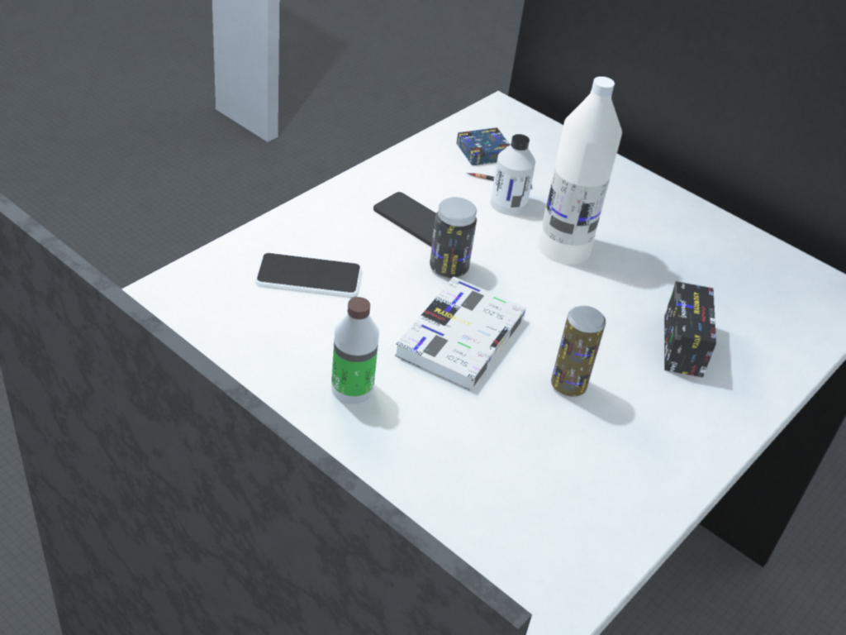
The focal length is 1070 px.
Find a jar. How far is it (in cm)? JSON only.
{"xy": [453, 237], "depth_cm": 163.1}
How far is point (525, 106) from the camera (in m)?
2.104
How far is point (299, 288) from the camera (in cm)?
162.9
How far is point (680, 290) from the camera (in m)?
1.612
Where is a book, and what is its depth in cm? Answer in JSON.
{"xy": [460, 333], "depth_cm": 156.3}
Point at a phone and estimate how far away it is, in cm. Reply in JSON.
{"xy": [408, 216], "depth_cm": 178.7}
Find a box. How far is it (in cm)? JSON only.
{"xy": [482, 145], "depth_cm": 193.8}
